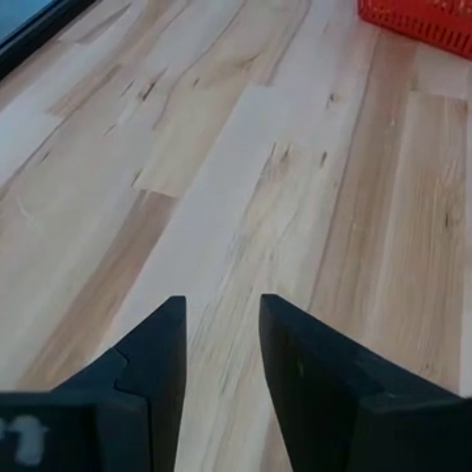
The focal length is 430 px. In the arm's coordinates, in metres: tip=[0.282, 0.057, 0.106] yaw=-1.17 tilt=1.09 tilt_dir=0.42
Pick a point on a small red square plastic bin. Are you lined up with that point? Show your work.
Small red square plastic bin: at (460, 25)
Where the gripper would land if lowered vertically: (220, 449)
Gap right in the picture ≈ 0.221 m
Gap up in the picture ≈ 0.318 m
Picture right, in the arm's axes = (cos(yaw), sin(yaw)) = (cos(-1.17), sin(-1.17)) = (0.390, -0.921)
Picture up, in the arm's axes = (-sin(yaw), cos(yaw)) = (0.921, 0.390)
Move = gap right * picture right + gap up * picture up = 0.221 * (0.390, -0.921) + 0.318 * (0.921, 0.390) = (0.379, -0.080) m
Target = tip + move = (0.282, 0.057) + (0.379, -0.080) = (0.661, -0.023) m
Length of the move = sqrt(0.379^2 + (-0.080)^2) = 0.387 m
Lined up (within 0.02 m)? 0.387 >= 0.02, so no
